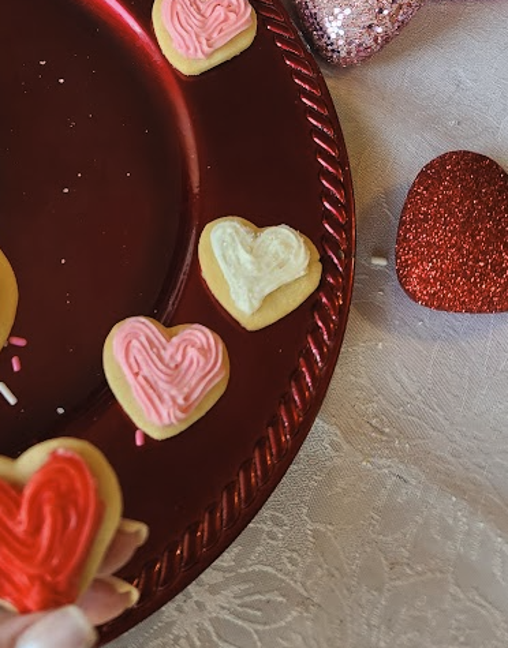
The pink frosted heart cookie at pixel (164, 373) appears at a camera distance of 50.4 cm.
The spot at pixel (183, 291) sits 52.5 cm from the camera.
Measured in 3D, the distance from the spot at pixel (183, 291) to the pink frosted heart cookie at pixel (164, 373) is 3.7 cm.
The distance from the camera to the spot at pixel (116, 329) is 51.2 cm.
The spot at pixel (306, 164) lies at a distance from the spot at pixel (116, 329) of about 10.2 cm.
